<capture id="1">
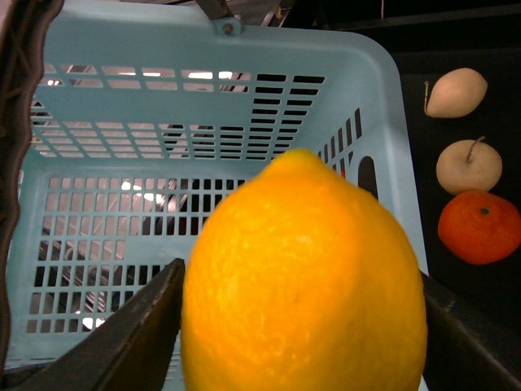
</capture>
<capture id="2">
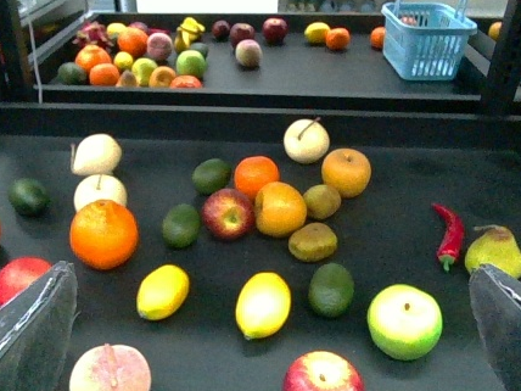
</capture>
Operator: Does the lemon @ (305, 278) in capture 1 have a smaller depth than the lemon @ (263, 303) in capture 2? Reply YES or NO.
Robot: YES
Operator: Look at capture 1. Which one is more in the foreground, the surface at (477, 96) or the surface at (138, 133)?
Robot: the surface at (138, 133)
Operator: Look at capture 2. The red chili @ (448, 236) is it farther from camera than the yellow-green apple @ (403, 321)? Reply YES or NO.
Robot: YES
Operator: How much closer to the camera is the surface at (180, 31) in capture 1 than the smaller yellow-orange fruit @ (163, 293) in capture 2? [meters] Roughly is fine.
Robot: 0.41m
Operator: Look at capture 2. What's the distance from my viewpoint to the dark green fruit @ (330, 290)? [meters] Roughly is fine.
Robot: 0.63m
